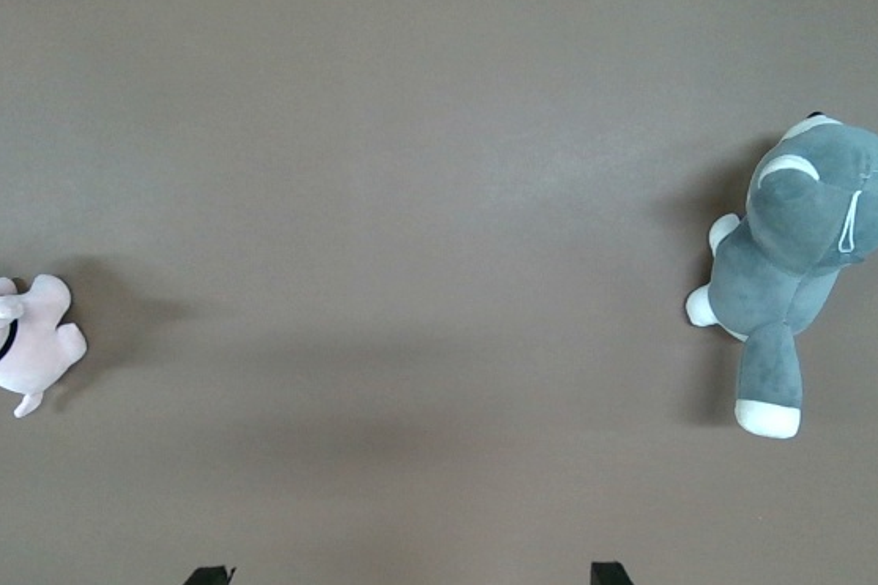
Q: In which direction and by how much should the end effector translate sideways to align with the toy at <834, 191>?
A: Estimate: 0.299 metres to the right.
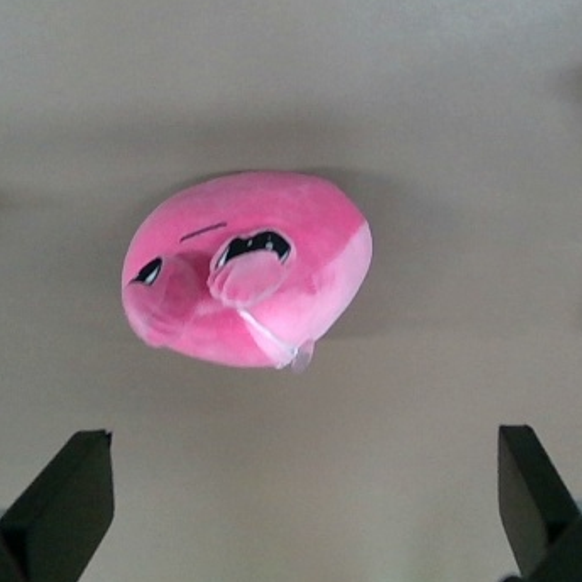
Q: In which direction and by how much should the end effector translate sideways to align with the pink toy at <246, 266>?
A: Estimate: 0.048 metres to the left.
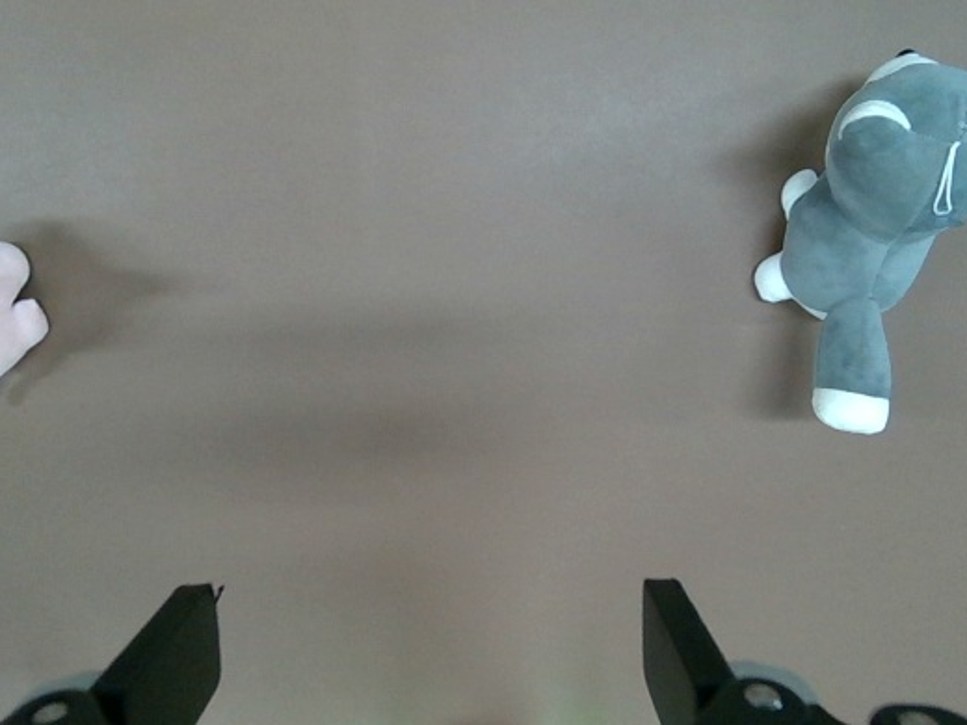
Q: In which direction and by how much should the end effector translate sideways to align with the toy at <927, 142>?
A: Estimate: 0.297 metres to the right.
